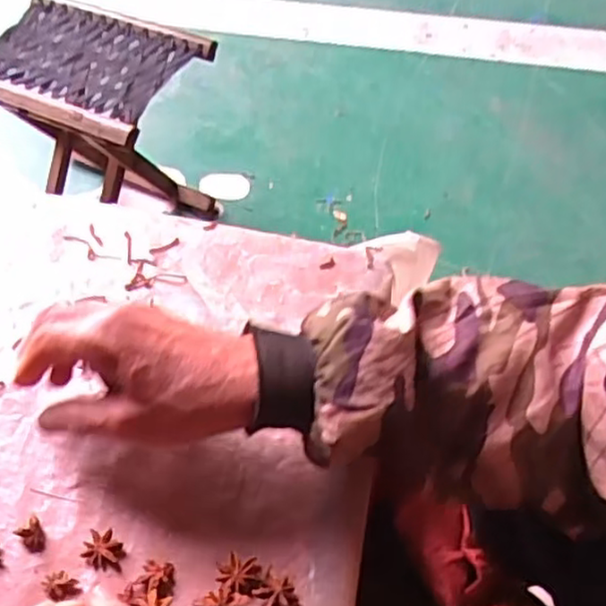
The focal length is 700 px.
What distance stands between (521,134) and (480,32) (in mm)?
333

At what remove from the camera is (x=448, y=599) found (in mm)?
516

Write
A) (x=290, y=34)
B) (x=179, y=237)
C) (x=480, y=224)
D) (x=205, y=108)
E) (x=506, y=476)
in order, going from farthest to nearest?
1. (x=290, y=34)
2. (x=205, y=108)
3. (x=480, y=224)
4. (x=179, y=237)
5. (x=506, y=476)

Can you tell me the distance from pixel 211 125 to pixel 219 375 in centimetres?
127.4

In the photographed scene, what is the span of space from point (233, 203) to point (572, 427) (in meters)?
1.08

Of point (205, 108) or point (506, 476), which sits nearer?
point (506, 476)

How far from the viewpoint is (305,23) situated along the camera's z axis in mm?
1852

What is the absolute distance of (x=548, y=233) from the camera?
4.793ft

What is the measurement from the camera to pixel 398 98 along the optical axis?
161.0 cm

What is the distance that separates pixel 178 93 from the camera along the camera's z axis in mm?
1636

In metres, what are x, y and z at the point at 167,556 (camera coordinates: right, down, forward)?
(-0.078, 0.147, 0.382)

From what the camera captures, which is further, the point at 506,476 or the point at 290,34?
the point at 290,34

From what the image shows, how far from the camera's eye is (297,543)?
1.313ft

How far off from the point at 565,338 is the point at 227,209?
3.453 ft

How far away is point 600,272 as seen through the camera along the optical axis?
4.817 ft

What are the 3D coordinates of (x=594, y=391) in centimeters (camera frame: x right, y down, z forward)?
(14.1, 4.8, 37.8)

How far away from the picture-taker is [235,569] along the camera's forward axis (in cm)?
37.7

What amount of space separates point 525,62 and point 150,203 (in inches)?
35.86

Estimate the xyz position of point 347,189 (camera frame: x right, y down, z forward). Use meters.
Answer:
(0.070, -0.202, 1.438)

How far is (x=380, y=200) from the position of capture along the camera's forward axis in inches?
56.11

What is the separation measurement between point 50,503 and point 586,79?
1600 mm

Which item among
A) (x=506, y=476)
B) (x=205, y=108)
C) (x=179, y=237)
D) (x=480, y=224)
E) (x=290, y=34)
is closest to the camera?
(x=506, y=476)
